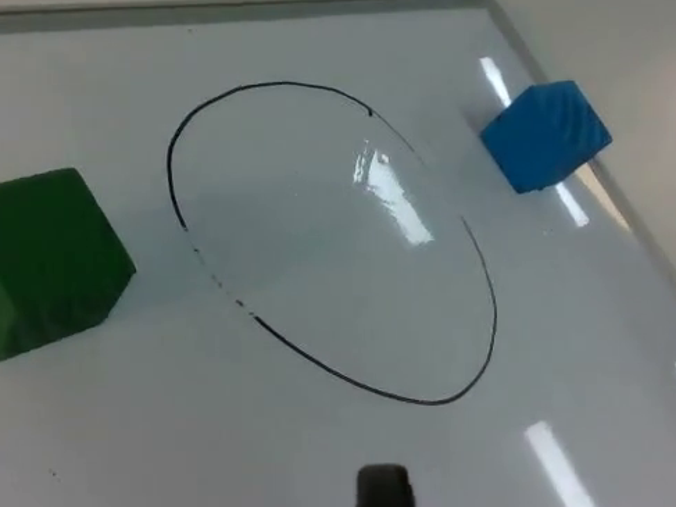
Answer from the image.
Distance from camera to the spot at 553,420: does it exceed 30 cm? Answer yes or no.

Yes.

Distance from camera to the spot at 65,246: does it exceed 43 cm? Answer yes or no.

No.

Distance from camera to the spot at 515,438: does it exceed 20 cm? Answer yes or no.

Yes.

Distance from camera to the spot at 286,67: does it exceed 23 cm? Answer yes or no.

Yes.

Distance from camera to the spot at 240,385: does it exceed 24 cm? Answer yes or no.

Yes.

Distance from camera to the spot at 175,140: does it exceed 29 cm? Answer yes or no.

Yes.

